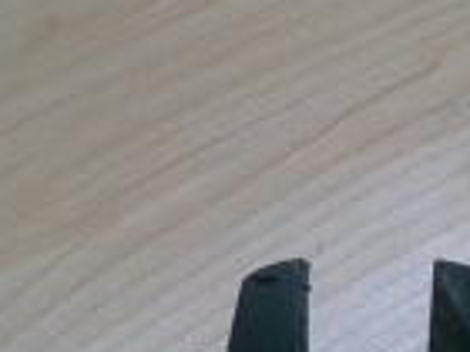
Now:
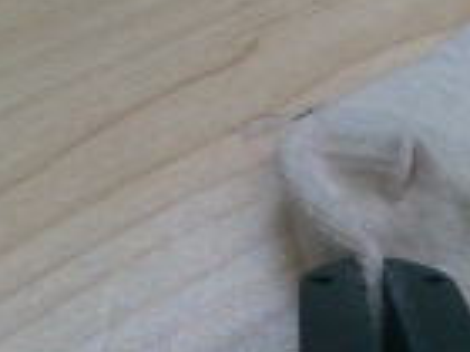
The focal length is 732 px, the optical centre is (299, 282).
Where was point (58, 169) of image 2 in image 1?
[330, 135]
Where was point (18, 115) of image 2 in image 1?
[298, 106]
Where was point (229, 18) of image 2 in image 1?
[417, 47]
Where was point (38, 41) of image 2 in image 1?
[300, 64]
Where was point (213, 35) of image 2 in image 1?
[408, 57]
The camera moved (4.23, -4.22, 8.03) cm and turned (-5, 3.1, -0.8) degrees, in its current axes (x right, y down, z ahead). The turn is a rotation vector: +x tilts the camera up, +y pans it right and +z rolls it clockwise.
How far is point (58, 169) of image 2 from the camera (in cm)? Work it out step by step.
In image 1: (330, 135)
Lens distortion: small
Corrected for the turn = (330, 135) rotated by (5, -3.1, 0.8) degrees = (293, 68)
Disparity in x = 293 - 58 = 235 px
Pixels from centre = 293 - 299 = -6 px
Depth = (focal length · move right - pixels from centre · move ahead) / disparity = (732 · 4.23 - (-6) · 8.03) / 235 = (3096.36 - (-48.18)) / 235 = 3144.54 / 235 = 13.4 cm
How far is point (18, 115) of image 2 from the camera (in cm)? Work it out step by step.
In image 1: (298, 106)
Lens distortion: small
Corrected for the turn = (298, 106) rotated by (5, -3.1, 0.8) degrees = (261, 36)
Disparity in x = 261 - 18 = 243 px
Pixels from centre = 261 - 299 = -38 px
Depth = (focal length · move right - pixels from centre · move ahead) / disparity = (732 · 4.23 - (-38) · 8.03) / 243 = (3096.36 - (-305.14)) / 243 = 3401.5 / 243 = 14.0 cm
